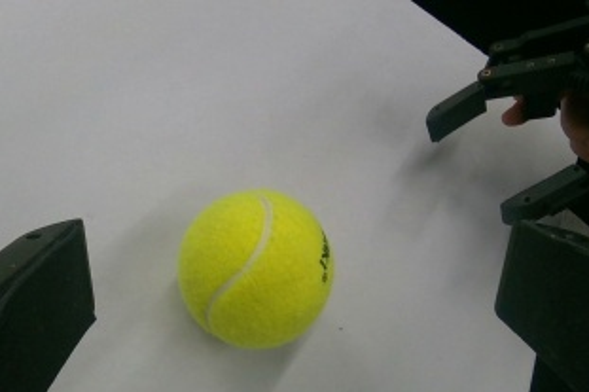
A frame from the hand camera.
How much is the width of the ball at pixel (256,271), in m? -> 0.060
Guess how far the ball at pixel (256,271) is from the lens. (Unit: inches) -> 5.8
